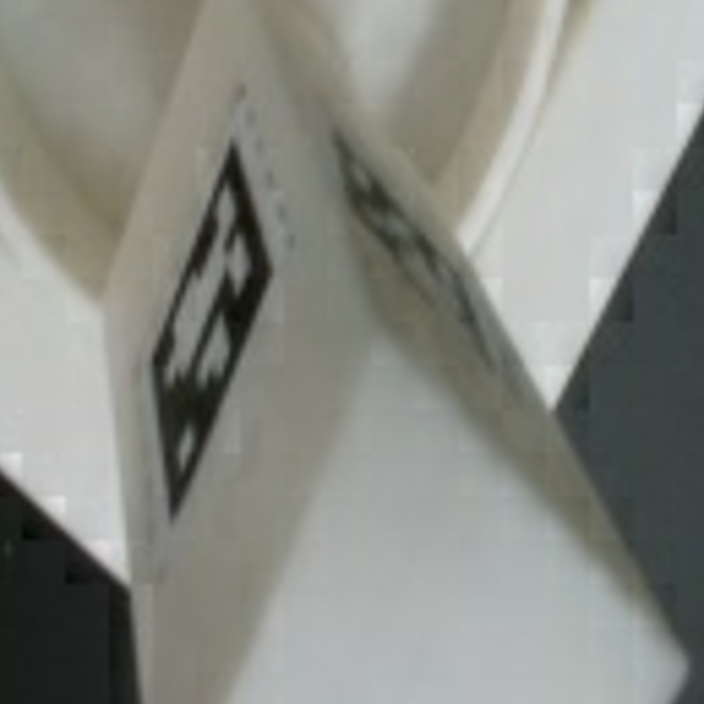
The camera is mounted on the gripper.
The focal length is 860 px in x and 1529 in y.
Along the optical axis, the spot at pixel <673, 90> is offset behind the spot at pixel <401, 521> by 2.4 in.
The distance between the camera and the spot at pixel <204, 390> comes out to 3.9 in.
Of the spot at pixel <259, 586> and the spot at pixel <237, 166>, the one in front from the camera's view is the spot at pixel <259, 586>.
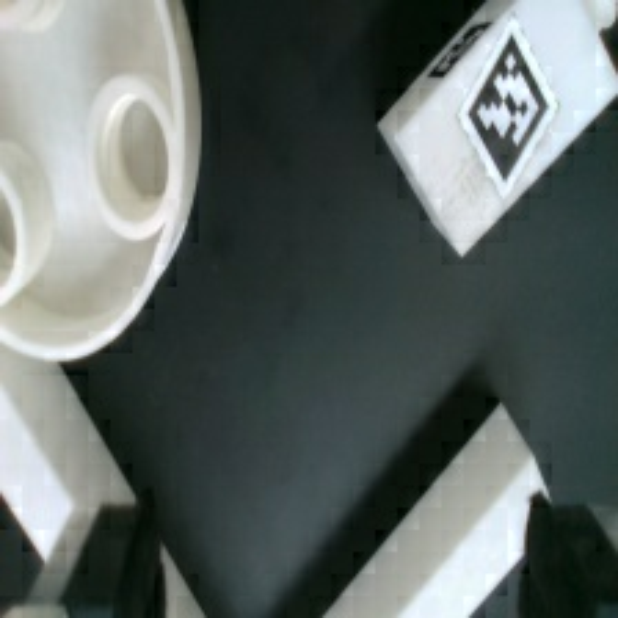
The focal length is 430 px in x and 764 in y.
The distance between the camera and the spot at pixel <274, 583> comes out to 8.6 in.
Of the spot at pixel <420, 106> and the spot at pixel <406, 572>, the one in front from the camera's view is the spot at pixel <420, 106>.
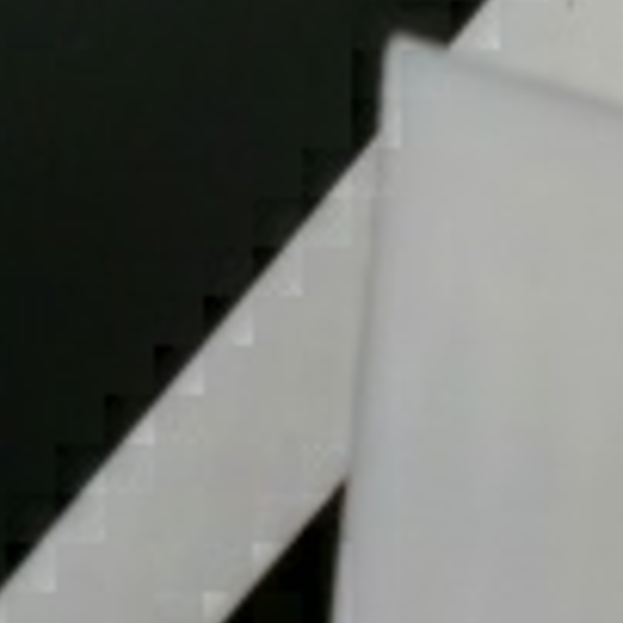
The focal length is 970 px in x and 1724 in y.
The distance between the camera and the spot at pixel <64, 33> comes out to 7.1 in.
Of the spot at pixel <126, 126> and the spot at pixel <539, 447>, the one in front from the camera's view is the spot at pixel <539, 447>.
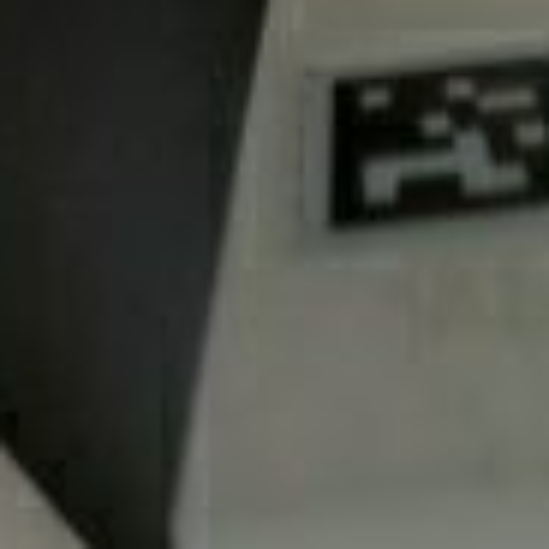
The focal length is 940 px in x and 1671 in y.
The distance between the camera and the spot at pixel <26, 2> comes out to 6.0 in.
